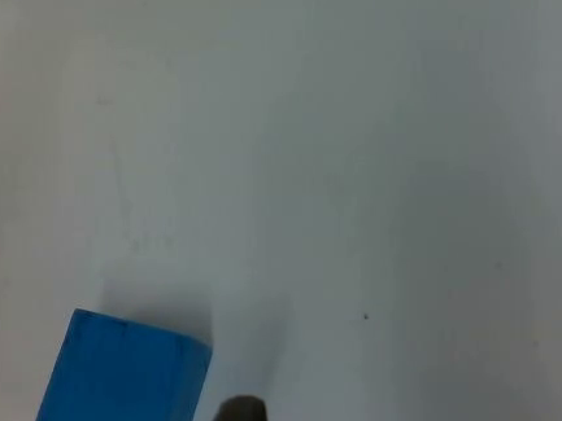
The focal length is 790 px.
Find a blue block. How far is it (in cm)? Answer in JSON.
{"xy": [127, 378], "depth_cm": 30.0}
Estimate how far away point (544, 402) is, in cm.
33.0
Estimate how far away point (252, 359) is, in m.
0.346
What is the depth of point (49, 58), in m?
0.397
